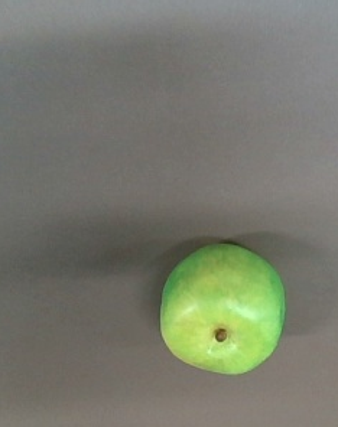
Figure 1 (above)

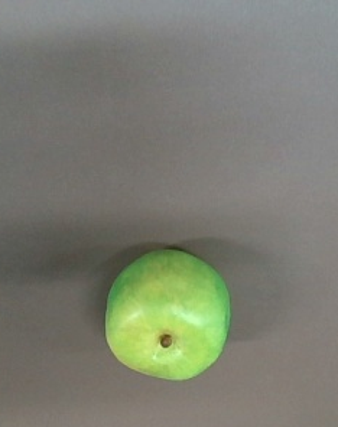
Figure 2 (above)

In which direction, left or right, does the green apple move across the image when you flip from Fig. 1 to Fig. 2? left
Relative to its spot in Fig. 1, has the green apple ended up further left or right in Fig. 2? left
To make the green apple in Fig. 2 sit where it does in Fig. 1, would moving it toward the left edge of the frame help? no
